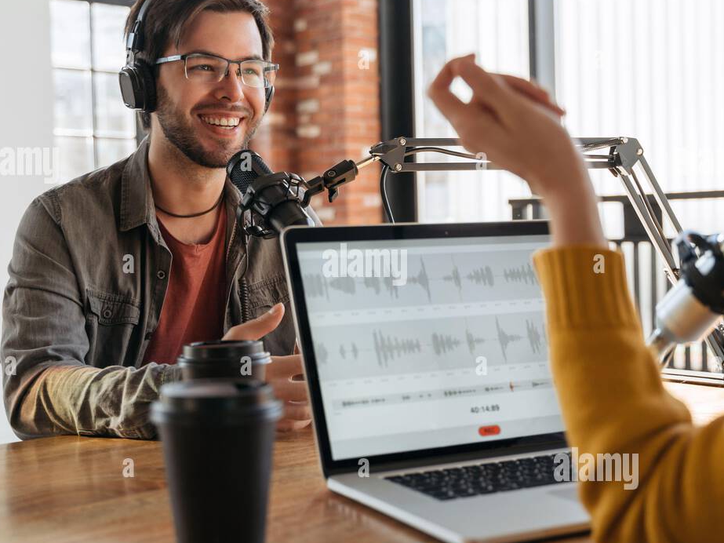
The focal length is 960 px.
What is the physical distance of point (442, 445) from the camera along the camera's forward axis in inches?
37.5

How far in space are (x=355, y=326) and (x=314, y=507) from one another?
0.20 meters

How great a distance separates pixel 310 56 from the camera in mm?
4967

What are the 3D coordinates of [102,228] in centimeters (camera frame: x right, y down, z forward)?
(-42, -7, 155)

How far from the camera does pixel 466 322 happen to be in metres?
1.01

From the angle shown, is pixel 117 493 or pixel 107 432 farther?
pixel 107 432

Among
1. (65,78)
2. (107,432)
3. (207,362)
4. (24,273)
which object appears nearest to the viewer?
(207,362)

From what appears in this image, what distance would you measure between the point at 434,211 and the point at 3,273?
218 centimetres

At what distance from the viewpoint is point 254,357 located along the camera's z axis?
99 cm

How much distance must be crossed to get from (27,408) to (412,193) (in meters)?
3.77

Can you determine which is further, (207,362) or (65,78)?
(65,78)

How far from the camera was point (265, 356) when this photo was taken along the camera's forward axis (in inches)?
40.1

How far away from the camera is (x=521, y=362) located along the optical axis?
3.37ft

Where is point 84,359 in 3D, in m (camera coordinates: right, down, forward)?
(-0.42, 0.14, 1.47)

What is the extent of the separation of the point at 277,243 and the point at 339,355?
0.77 meters

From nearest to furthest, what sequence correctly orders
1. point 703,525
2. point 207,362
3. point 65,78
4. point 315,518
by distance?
point 703,525 < point 315,518 < point 207,362 < point 65,78

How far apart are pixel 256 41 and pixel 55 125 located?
2575 millimetres

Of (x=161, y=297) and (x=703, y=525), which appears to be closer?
(x=703, y=525)

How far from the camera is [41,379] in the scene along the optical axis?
128 cm

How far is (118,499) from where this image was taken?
0.88m

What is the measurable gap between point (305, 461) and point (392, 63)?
415 cm

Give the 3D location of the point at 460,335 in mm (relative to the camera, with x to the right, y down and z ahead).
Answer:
(103, 67, 1005)

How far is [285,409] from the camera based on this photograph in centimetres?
115
